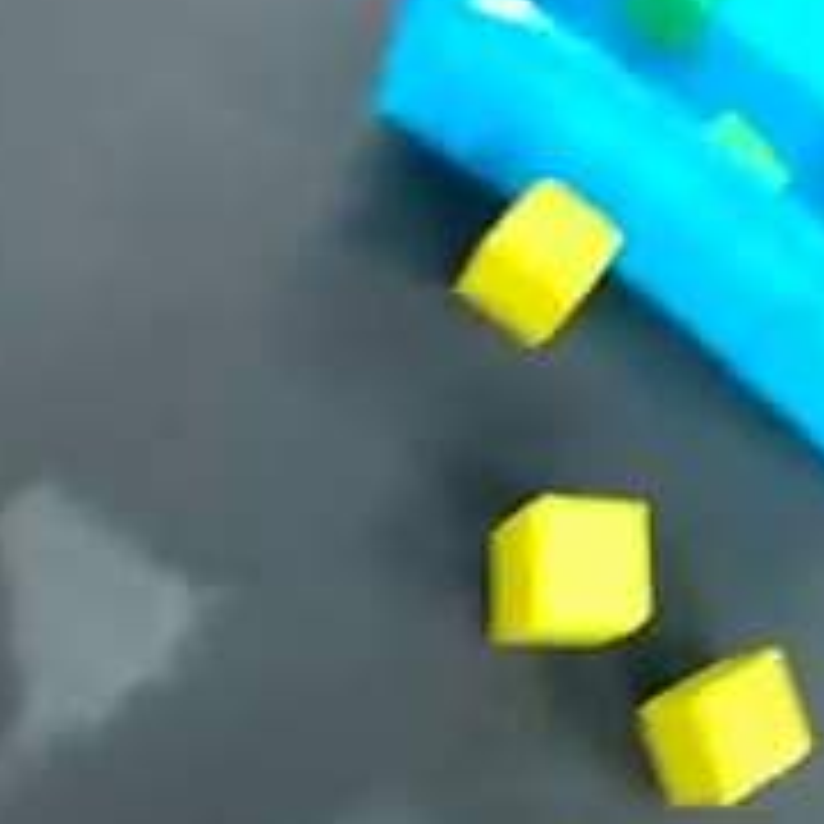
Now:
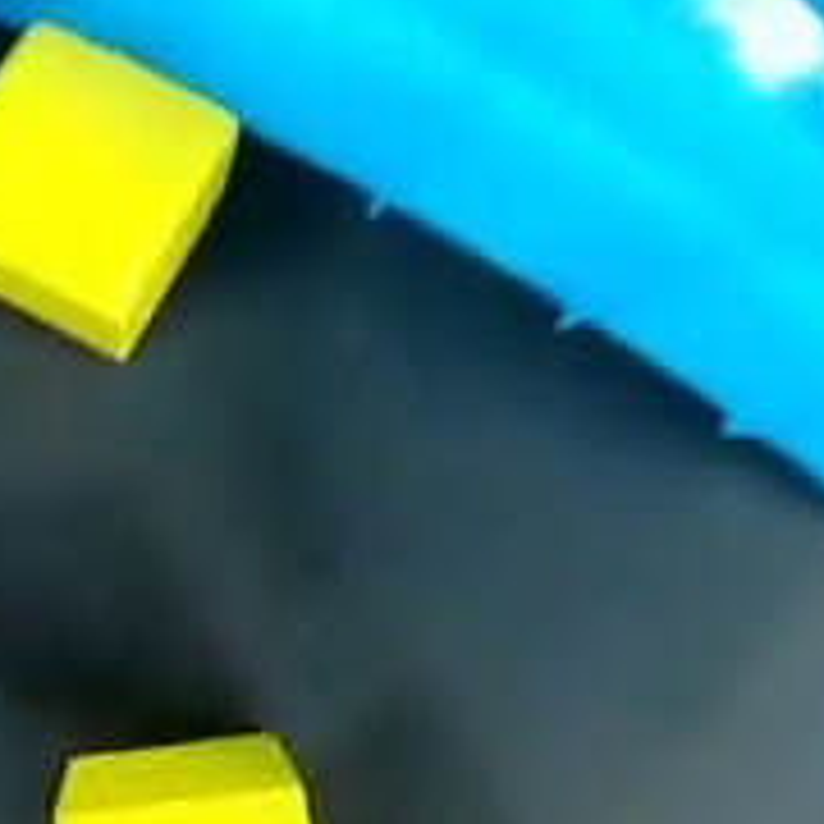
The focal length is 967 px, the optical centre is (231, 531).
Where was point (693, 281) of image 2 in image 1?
[801, 335]
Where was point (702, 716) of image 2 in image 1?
[801, 596]
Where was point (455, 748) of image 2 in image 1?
[679, 574]
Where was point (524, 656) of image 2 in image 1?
[712, 536]
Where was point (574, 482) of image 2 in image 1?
[737, 457]
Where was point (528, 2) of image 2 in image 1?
[754, 198]
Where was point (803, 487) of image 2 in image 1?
out of view
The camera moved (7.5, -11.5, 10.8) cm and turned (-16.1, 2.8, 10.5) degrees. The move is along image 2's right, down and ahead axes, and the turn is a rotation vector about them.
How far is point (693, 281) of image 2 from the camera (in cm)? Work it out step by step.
In image 1: (801, 335)
Lens distortion: too large to triangulate
Depth ≈ 10.5 cm
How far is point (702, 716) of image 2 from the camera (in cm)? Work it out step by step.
In image 1: (801, 596)
Lens distortion: too large to triangulate
Depth ≈ 14.9 cm
